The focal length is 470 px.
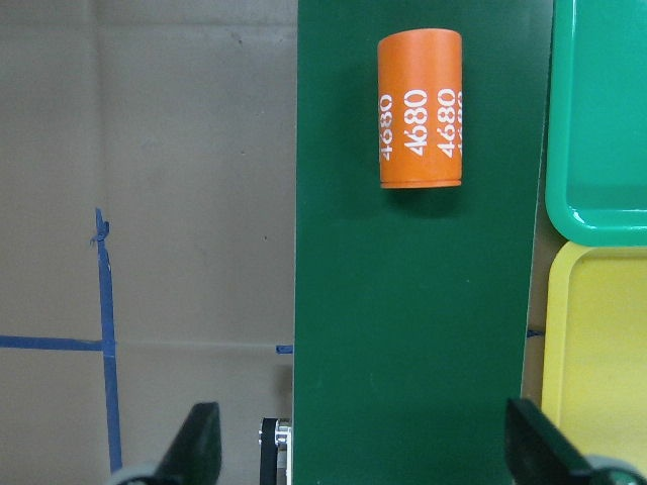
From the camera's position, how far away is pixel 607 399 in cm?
37.3

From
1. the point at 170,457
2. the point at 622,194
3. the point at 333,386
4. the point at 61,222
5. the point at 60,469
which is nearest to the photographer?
the point at 170,457

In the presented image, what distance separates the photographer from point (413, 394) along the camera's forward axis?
30.5 cm

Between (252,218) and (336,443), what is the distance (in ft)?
0.569

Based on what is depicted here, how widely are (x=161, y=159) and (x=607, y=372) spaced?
0.388 m

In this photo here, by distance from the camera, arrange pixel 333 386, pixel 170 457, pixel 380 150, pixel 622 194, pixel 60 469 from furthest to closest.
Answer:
pixel 60 469 > pixel 622 194 > pixel 333 386 > pixel 380 150 > pixel 170 457

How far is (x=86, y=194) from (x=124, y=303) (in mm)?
92

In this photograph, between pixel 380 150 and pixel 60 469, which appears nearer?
pixel 380 150

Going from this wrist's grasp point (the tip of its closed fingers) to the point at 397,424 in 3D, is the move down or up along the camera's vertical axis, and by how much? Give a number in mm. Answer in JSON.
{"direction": "down", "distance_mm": 63}

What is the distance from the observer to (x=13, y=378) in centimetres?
39.1

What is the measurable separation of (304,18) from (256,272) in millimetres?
189

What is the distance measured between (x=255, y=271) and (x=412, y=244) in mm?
138

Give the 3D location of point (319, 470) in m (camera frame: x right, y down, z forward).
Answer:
(-0.006, 0.156, 0.314)

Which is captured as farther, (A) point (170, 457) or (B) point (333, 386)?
(B) point (333, 386)

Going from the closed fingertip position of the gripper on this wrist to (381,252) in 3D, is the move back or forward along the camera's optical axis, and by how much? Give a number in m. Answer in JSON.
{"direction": "forward", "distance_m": 0.133}

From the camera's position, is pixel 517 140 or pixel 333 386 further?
pixel 333 386

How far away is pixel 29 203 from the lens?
36.9cm

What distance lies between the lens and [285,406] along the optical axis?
0.386m

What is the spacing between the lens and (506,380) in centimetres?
30.2

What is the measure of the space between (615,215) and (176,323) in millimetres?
346

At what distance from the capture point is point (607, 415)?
375 mm

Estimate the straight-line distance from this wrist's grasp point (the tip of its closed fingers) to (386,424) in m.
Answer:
0.164

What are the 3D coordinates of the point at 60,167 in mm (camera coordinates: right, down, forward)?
(-210, -56, 364)

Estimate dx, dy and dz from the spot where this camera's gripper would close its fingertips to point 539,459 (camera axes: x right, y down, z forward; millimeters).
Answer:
(44, -2, -38)

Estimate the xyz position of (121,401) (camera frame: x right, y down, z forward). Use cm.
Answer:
(-17.4, 13.6, 39.1)

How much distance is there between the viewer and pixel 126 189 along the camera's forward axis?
1.197 ft

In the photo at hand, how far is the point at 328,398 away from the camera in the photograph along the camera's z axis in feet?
1.007
